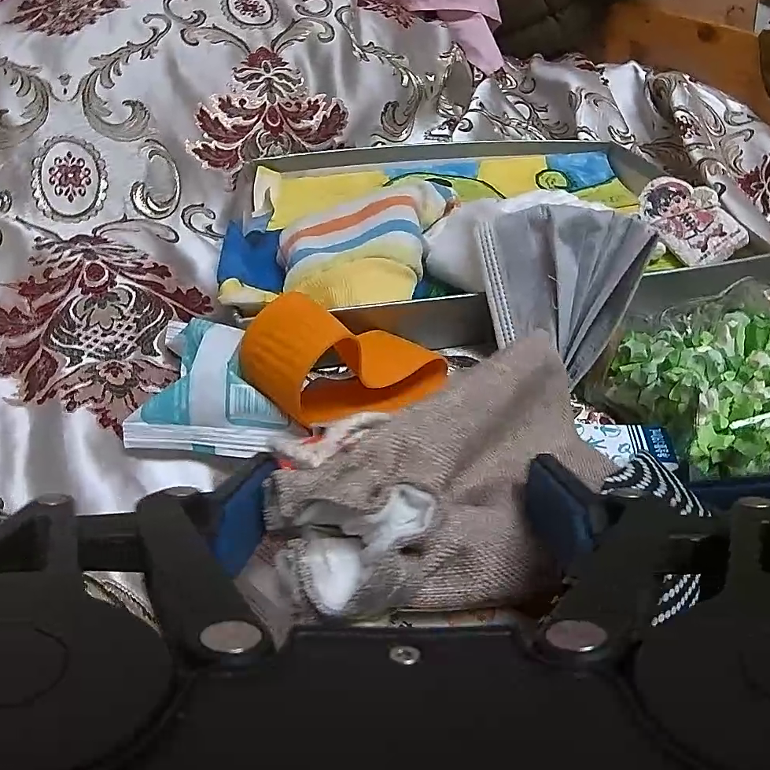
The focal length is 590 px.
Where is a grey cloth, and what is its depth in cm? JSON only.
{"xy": [561, 268], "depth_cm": 26.5}
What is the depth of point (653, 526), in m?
0.089
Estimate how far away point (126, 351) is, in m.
0.268
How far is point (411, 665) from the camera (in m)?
0.057
